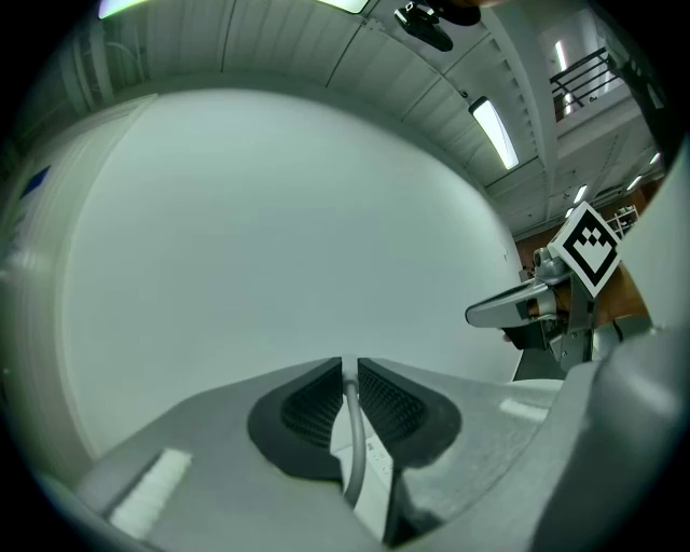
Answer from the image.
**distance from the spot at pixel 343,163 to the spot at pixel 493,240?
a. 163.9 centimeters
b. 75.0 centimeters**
a

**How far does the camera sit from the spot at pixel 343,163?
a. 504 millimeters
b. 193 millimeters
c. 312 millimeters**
a

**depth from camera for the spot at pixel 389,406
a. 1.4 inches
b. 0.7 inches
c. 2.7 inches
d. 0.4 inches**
c

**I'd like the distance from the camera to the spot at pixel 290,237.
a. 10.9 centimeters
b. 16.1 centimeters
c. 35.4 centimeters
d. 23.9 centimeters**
c

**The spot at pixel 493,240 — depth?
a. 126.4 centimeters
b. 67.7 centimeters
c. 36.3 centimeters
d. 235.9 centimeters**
a

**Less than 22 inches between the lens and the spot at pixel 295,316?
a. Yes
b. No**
a

